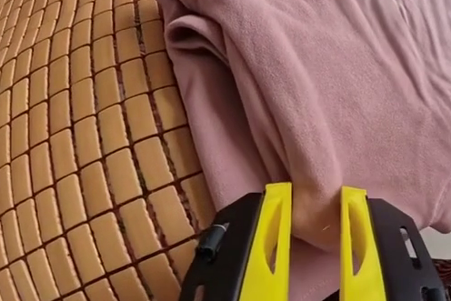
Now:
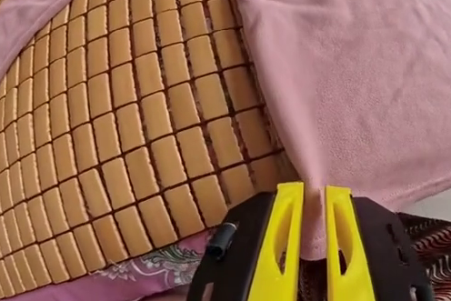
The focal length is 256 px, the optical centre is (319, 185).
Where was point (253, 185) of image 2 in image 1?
hidden
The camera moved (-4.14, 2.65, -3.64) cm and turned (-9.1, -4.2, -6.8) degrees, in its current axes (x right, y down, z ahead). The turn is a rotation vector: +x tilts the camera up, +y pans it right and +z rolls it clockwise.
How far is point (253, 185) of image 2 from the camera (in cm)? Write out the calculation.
Same point in image 1: hidden, so can't triangulate
Estimated depth ~ 21.4 cm
